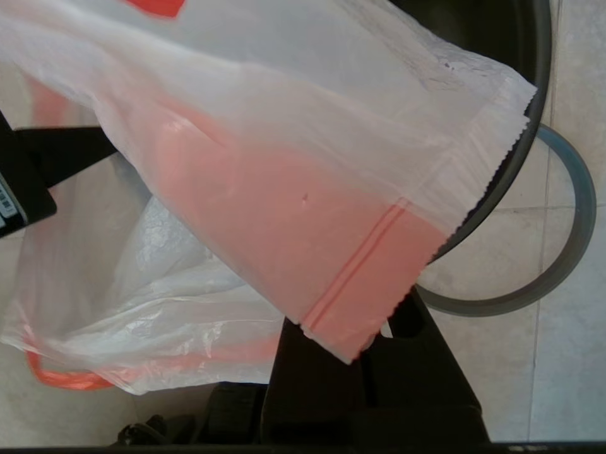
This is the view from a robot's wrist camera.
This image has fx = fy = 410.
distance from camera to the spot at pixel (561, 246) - 19.0 inches
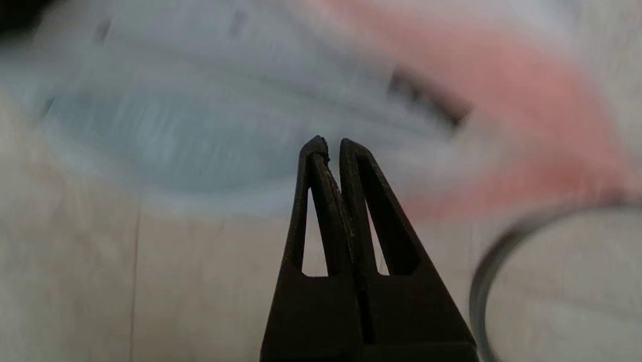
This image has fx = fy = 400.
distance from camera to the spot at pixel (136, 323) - 20.8 inches
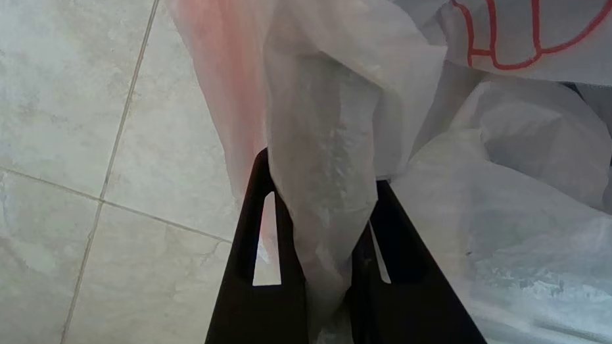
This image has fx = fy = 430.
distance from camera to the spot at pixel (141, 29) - 12.5 inches
